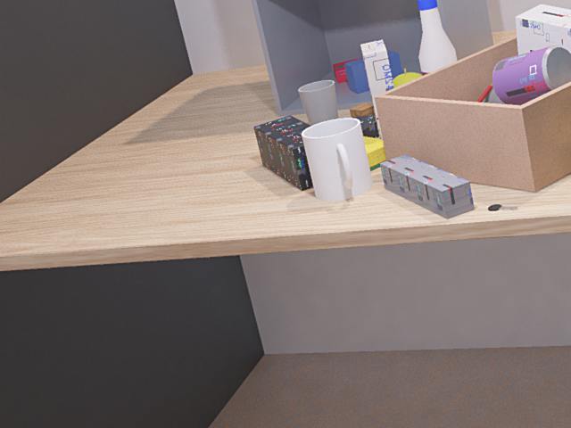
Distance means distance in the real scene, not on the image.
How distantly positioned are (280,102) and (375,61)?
46.8cm

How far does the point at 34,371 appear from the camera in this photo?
226.5 centimetres

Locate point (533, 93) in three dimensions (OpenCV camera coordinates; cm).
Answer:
(36.7, -17.9, 175.7)

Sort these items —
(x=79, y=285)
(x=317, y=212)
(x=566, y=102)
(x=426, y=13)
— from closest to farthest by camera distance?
(x=566, y=102)
(x=317, y=212)
(x=426, y=13)
(x=79, y=285)

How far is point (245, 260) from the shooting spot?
309.4 centimetres

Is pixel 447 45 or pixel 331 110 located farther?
pixel 331 110

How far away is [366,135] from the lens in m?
2.029

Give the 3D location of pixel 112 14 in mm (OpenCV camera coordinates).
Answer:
(-380, -439, 2617)

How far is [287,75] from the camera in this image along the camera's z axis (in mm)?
2377

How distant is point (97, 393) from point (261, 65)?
89.4 cm

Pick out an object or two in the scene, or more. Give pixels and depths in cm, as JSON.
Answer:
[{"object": "can", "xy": [532, 74], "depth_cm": 174.0}, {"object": "mug", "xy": [337, 159], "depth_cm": 176.9}]

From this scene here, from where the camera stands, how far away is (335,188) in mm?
1786

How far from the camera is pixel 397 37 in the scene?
8.188 feet

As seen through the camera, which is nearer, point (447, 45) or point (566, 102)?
point (566, 102)

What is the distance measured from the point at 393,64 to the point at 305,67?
8.18 inches

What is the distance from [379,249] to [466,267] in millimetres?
219

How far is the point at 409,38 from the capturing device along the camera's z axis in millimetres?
2487

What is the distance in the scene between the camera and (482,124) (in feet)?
5.463
